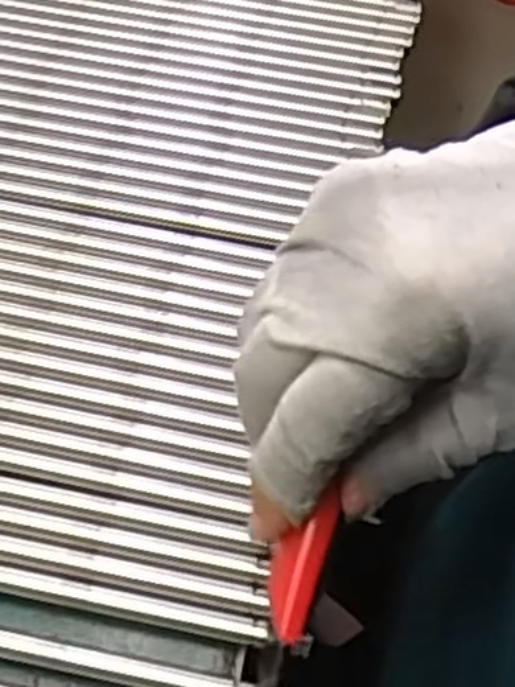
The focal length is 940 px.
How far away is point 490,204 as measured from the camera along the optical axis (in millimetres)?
225

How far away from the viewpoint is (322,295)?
0.739 ft

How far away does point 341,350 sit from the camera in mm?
216

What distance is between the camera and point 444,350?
0.699 ft

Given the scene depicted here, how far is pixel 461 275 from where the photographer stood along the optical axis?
0.212m

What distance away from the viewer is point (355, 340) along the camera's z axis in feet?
0.704

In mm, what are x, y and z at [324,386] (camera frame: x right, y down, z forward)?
(16, 9, 219)

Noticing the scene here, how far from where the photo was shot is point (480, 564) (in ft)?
0.999

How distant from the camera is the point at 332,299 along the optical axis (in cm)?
22.2

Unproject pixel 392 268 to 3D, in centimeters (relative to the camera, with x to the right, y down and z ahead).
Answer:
(3.1, -1.7, 21.2)

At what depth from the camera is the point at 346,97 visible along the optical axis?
0.361m

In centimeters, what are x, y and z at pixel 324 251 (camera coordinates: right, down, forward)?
(1.7, -2.3, 23.1)
